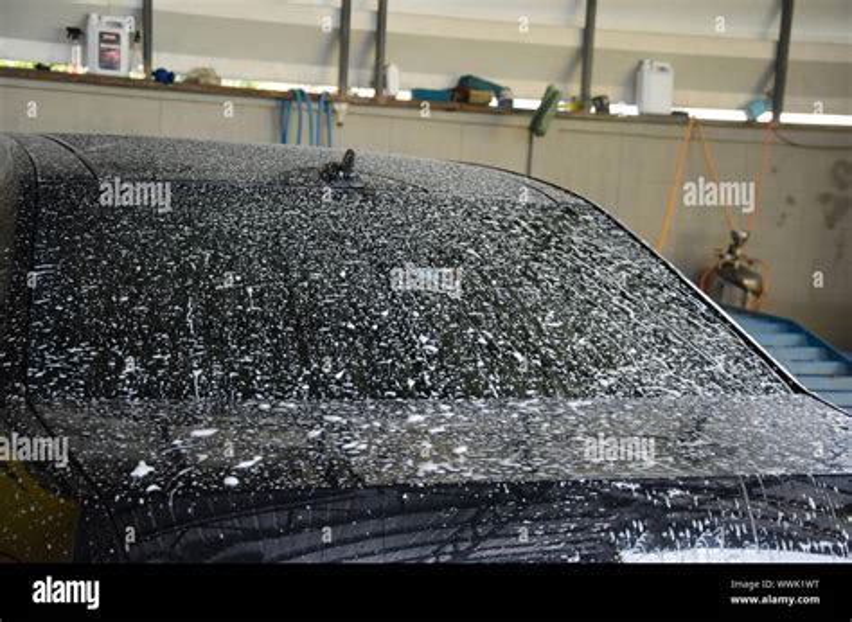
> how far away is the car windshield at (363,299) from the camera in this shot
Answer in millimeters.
3570 millimeters
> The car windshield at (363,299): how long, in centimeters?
145.0 centimeters
